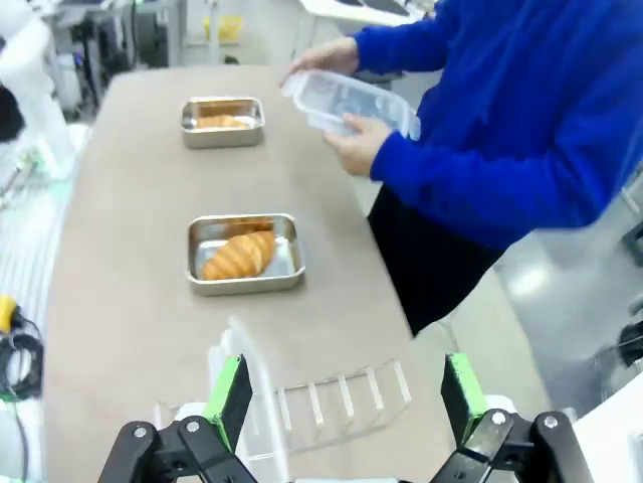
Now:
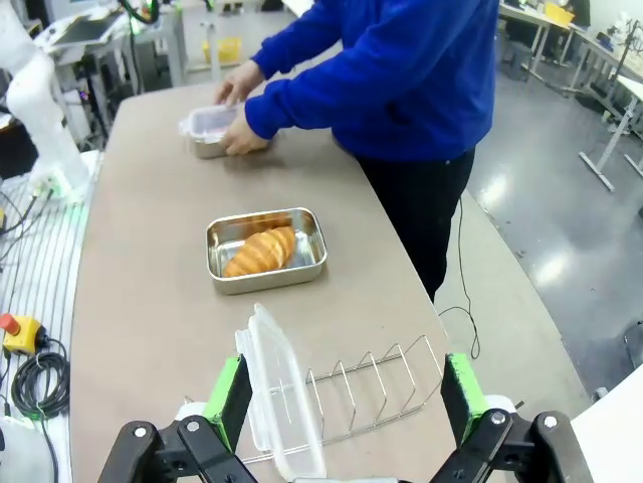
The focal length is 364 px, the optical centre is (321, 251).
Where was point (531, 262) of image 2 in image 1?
[510, 276]
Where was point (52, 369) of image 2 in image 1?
[26, 351]
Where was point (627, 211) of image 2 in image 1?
[611, 236]
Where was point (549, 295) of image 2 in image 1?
[524, 310]
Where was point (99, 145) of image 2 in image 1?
[89, 113]
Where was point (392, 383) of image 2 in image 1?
[359, 401]
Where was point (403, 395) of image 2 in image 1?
[369, 413]
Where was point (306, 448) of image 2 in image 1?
[270, 456]
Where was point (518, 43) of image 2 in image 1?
hidden
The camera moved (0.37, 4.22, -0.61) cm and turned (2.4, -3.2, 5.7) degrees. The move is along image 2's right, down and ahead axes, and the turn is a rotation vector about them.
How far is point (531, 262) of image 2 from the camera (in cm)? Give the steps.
Match in image 1: (510, 276)
Lens distortion: too large to triangulate
Depth ≈ 181.5 cm
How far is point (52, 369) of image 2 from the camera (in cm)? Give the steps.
Match in image 1: (26, 351)
Lens distortion: too large to triangulate
Depth ≈ 55.7 cm
